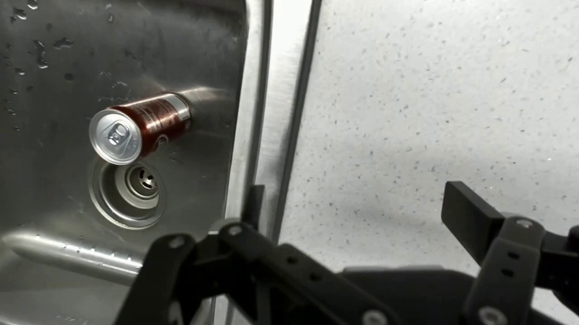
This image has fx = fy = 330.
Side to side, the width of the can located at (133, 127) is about 5.0 centimeters.
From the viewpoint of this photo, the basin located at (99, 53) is 39.0 centimeters away.
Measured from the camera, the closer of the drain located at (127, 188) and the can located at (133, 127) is the can.
